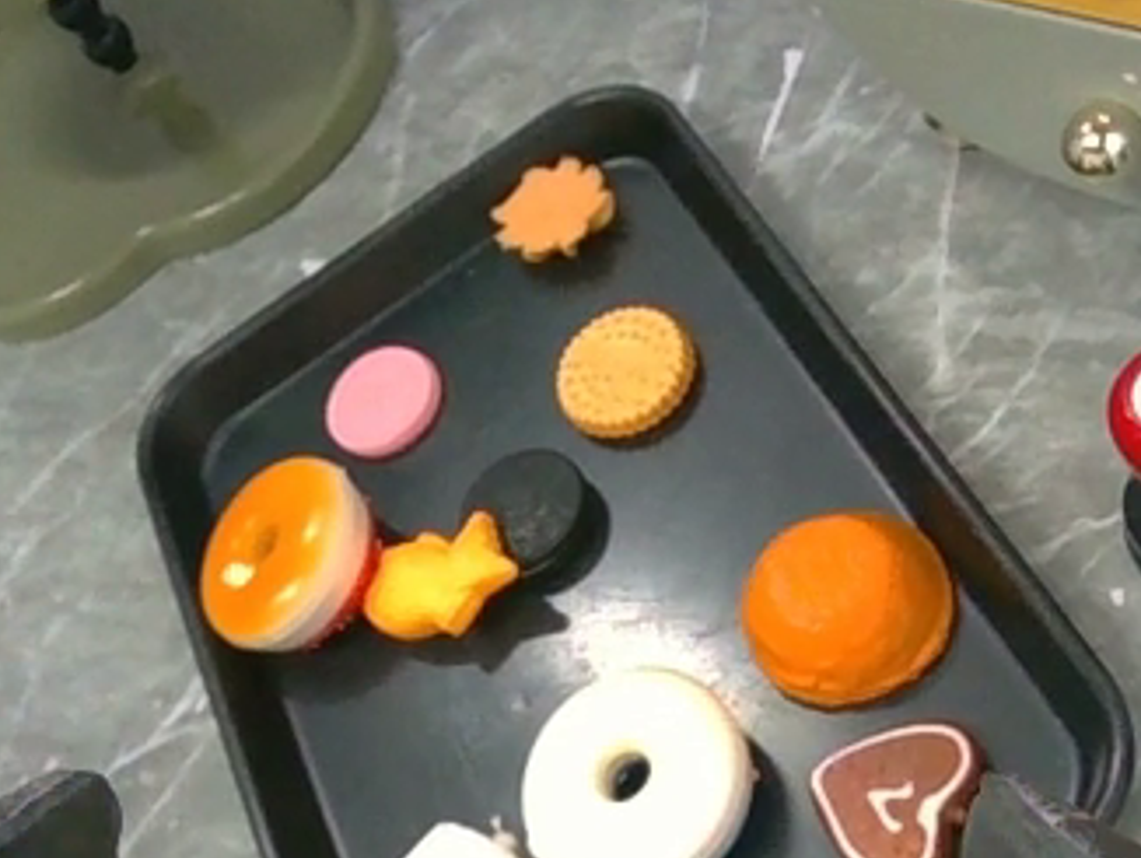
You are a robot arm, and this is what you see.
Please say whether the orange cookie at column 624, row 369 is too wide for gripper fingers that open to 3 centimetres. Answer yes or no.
Yes
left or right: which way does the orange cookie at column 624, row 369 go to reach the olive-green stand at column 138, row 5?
Left
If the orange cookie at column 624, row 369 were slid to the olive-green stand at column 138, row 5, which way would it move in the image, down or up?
Up
